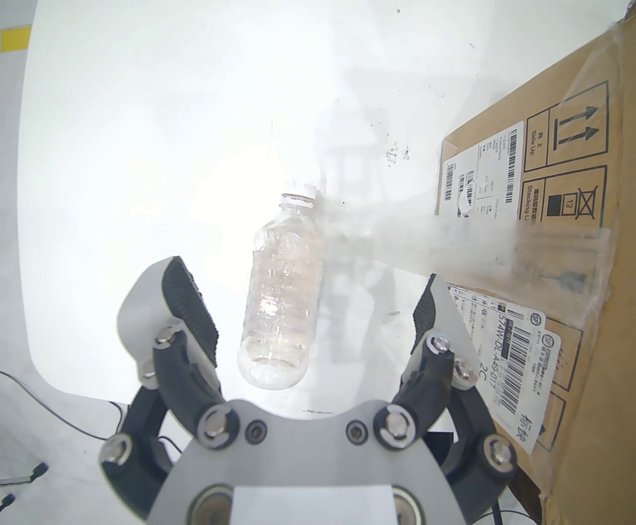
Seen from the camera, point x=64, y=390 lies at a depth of 26.8 centimetres.
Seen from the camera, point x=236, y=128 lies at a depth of 22.7 centimetres.
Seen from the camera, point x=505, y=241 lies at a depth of 15.0 centimetres.
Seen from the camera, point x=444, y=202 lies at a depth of 22.3 centimetres.
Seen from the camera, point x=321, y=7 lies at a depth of 21.1 centimetres.
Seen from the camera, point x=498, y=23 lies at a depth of 21.3 centimetres.
